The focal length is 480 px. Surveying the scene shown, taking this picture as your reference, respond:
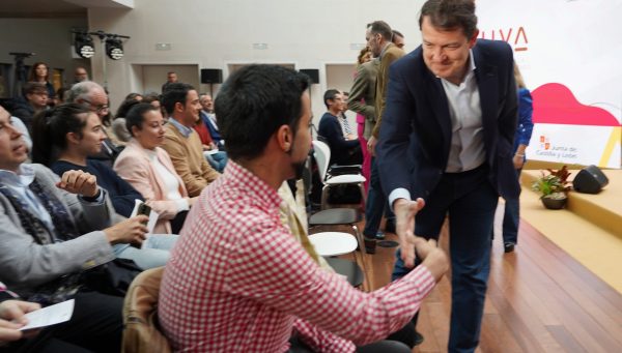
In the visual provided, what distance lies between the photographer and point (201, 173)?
345 centimetres

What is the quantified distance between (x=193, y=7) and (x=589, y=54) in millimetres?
7274

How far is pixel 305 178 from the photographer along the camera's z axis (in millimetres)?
3070

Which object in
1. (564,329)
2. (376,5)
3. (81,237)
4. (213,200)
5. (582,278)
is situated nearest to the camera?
(213,200)

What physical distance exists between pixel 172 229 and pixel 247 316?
185 cm

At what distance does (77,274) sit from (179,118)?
188cm

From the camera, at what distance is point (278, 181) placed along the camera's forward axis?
102 centimetres

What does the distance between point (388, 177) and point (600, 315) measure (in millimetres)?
1743

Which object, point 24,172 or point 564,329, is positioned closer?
point 24,172

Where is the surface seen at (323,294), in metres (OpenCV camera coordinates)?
(0.02, 0.22, 0.89)

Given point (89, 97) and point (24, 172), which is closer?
point (24, 172)

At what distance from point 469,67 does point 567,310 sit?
1.73 metres

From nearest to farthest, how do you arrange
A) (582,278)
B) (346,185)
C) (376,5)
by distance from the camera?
(582,278), (346,185), (376,5)

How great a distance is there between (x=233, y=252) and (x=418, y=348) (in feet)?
5.65

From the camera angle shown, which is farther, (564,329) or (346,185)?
(346,185)

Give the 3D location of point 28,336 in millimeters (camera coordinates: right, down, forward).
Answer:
(-659, 375, 1131)

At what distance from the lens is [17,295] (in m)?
1.36

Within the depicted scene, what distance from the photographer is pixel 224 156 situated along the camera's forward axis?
4902 millimetres

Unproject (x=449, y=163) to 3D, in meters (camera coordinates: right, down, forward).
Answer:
(0.51, -0.05, 1.79)

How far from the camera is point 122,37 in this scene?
32.4ft

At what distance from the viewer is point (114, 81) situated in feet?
33.6

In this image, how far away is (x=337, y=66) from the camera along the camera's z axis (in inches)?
402

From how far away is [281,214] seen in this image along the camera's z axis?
126 centimetres
